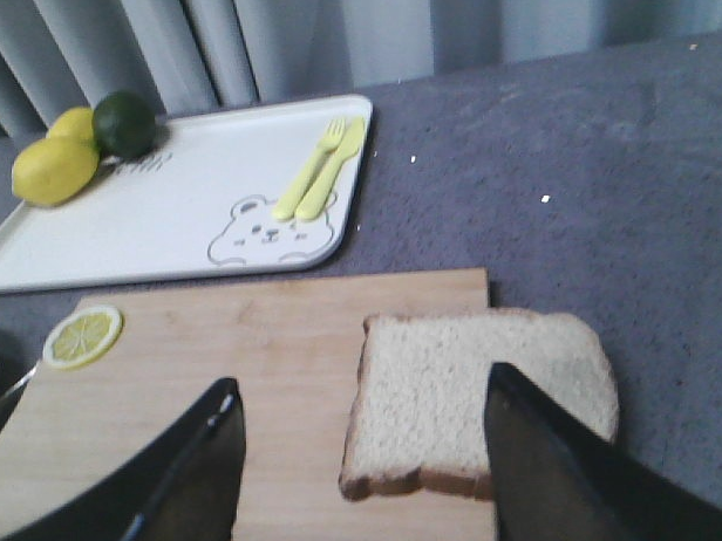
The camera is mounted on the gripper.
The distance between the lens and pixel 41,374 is 41.5 cm.
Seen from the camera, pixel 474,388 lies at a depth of 31.7 cm.
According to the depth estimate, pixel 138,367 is 40.1 cm from the camera.
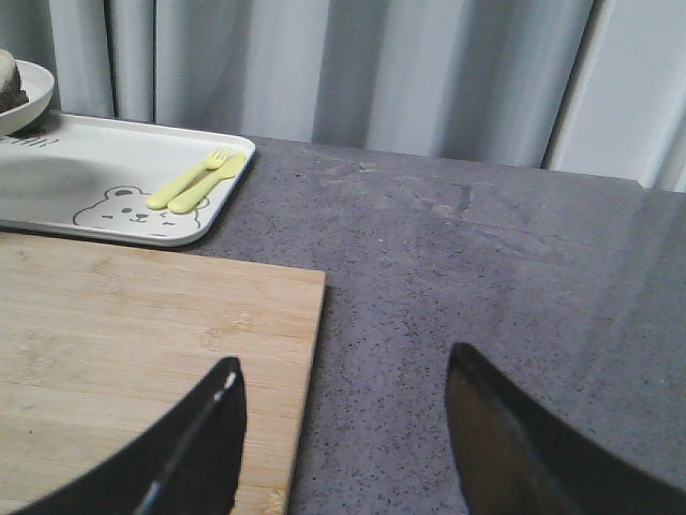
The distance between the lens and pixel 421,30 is 68.7 cm.
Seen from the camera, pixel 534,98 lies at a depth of 71.2 cm.
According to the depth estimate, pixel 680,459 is 32.7 cm from the camera.
